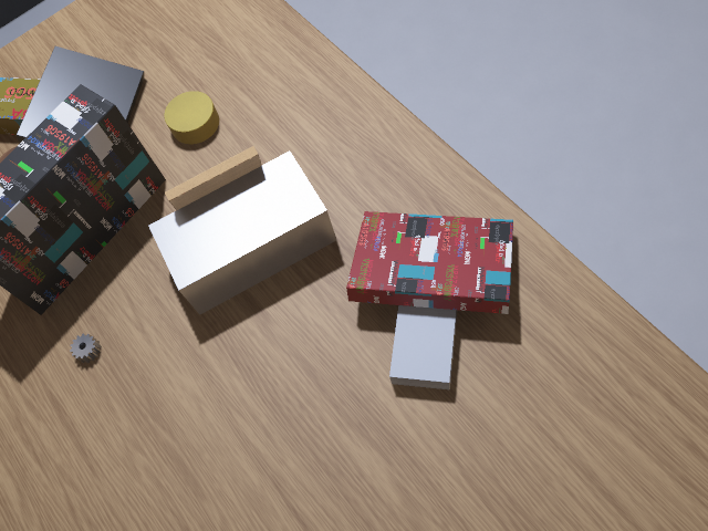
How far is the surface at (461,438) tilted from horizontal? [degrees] 0°
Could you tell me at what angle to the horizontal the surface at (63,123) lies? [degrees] 0°
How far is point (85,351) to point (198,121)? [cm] 23.4 centimetres
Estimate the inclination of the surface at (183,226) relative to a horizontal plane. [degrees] 0°
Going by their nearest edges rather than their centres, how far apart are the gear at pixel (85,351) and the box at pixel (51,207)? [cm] 4.9 centimetres
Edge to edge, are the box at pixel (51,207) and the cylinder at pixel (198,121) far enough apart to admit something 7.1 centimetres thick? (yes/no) no
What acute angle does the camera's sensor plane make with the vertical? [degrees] 63°
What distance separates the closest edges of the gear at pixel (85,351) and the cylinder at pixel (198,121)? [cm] 20.4 centimetres
